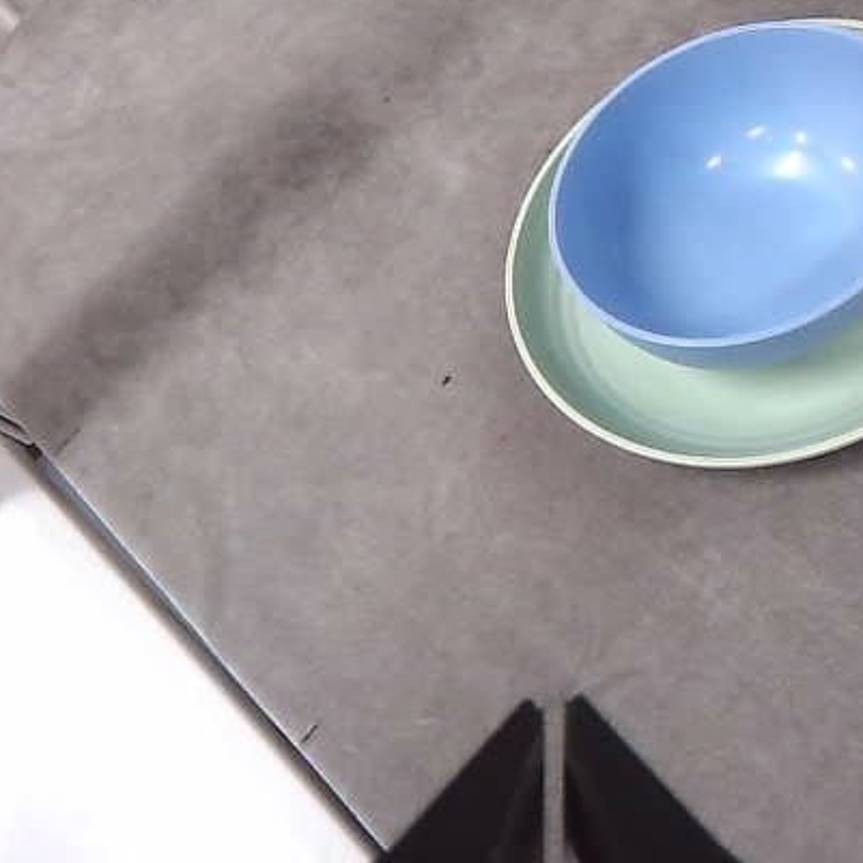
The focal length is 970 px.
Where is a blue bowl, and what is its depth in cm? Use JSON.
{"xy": [743, 190], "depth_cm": 39.4}
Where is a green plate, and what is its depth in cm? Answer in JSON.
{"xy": [797, 409], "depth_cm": 36.0}
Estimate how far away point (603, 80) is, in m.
0.463
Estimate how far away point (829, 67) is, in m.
0.356
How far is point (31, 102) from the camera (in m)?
0.628
